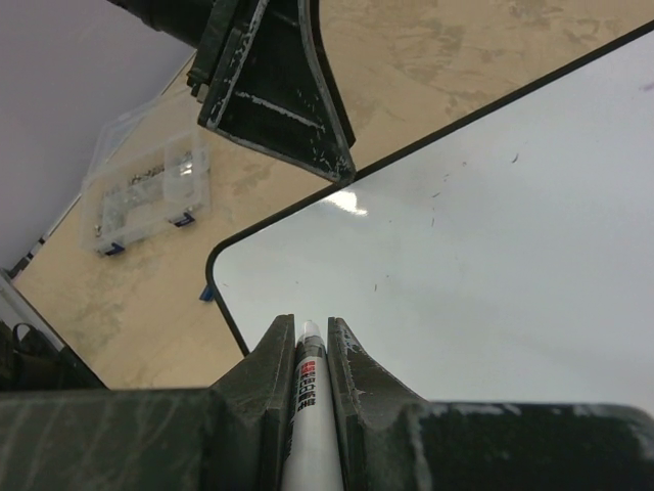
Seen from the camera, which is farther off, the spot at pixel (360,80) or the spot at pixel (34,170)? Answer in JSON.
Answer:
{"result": "spot at pixel (34,170)"}
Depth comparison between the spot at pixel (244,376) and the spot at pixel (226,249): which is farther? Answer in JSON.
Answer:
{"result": "spot at pixel (226,249)"}
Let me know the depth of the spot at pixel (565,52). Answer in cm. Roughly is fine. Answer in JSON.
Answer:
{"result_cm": 51}
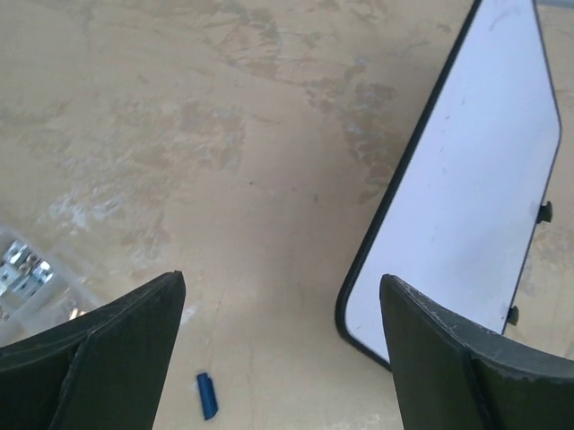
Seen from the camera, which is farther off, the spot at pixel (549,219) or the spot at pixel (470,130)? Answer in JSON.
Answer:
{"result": "spot at pixel (549,219)"}
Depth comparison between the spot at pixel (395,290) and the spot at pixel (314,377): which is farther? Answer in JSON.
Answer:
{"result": "spot at pixel (314,377)"}
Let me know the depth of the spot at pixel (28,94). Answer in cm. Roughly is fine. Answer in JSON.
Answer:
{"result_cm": 41}
